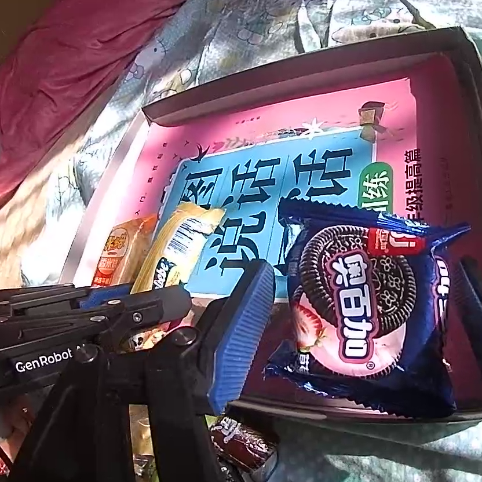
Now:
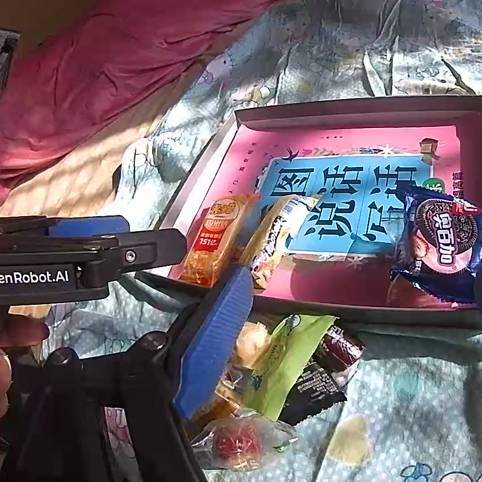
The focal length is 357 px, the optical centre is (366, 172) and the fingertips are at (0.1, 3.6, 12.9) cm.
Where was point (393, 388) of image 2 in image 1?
out of view
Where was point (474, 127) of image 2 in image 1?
[437, 75]
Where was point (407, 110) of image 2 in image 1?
[343, 66]
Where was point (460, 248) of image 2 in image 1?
[382, 326]
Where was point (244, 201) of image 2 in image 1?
[136, 229]
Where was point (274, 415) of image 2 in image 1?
out of view
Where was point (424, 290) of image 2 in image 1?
[329, 394]
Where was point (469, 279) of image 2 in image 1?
[404, 381]
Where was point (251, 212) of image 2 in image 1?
[147, 241]
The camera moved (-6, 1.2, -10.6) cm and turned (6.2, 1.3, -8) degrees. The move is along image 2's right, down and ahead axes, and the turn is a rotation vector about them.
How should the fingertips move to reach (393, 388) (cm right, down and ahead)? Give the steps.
Match in image 1: out of view, so can't triangulate
Estimated depth ~ 20.3 cm
Right of the camera ~ 1.8 cm
Down from the camera ~ 14.2 cm
Offset = (right, down, depth) - fingertips = (1.8, 14.2, 20.3) - (0.1, 3.6, 12.9) = (1.7, 10.6, 7.4) cm
If I closed now, would that point be between the fingertips? no
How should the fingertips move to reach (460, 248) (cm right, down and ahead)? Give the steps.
Match in image 1: (382, 326)
Lens distortion: large, but it mostly cancels out here
Corrected for the turn = (382, 326) rotated by (-6.2, -1.3, 8) degrees = (349, 374)
Parallax in y = 374 - 248 = 126 px
Pixels from centre = 374 - 172 = 202 px
Depth = (focal length * move down - pixels from centre * move ahead) / parallax = (357 * 1.2 - 202 * (-10.6)) / 126 = (428.4 - (-2141.2)) / 126 = 2569.6 / 126 = 20.4 cm
Right of the camera ~ 5.6 cm
Down from the camera ~ 4.6 cm
Offset = (right, down, depth) - fingertips = (5.6, 4.6, 20.4) - (0.1, 3.6, 12.9) = (5.5, 1.0, 7.5) cm
If I closed now, would that point be between the fingertips? no
